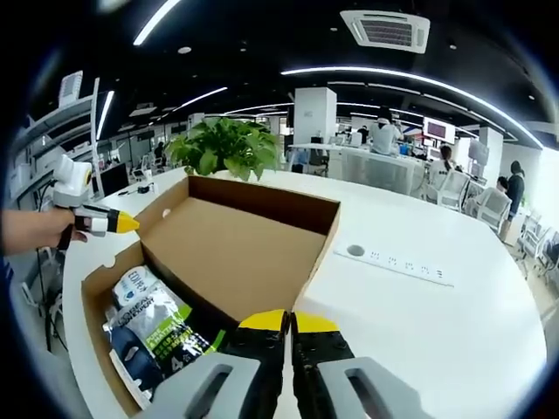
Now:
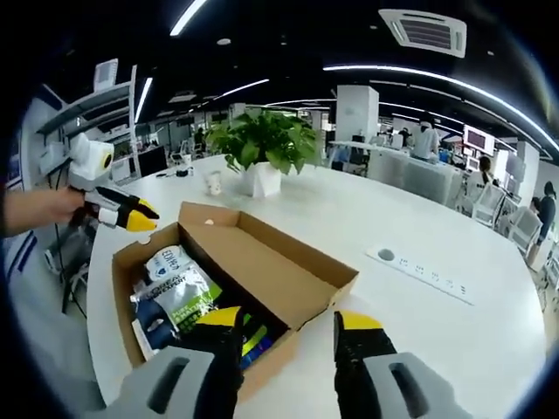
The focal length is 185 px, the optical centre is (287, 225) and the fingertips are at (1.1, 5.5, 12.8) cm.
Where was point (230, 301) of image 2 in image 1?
[201, 319]
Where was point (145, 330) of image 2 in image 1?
[123, 360]
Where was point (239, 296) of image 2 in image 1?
[208, 312]
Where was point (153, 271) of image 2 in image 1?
[121, 295]
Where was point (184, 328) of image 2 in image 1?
[160, 353]
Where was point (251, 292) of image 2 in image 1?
[221, 307]
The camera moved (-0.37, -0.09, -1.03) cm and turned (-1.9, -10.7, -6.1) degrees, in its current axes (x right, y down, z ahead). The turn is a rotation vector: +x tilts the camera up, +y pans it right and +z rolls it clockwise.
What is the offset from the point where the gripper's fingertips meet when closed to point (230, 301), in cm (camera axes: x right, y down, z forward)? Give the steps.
Match in image 1: (201, 319)
Lens distortion: too large to triangulate
Depth ≈ 19.2 cm
Right of the camera ≈ -6.6 cm
Down from the camera ≈ 8.7 cm
Offset = (right, down, depth) - fingertips = (-6.6, 8.7, 19.2) - (1.1, 5.5, 12.8) = (-7.7, 3.2, 6.4) cm
Between the fingers? no
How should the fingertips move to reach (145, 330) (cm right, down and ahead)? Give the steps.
Match in image 1: (123, 360)
Lens distortion: too large to triangulate
Depth ≈ 13.6 cm
Right of the camera ≈ -16.1 cm
Down from the camera ≈ 11.9 cm
Offset = (right, down, depth) - fingertips = (-16.1, 11.9, 13.6) - (1.1, 5.5, 12.8) = (-17.2, 6.4, 0.8) cm
Between the fingers? no
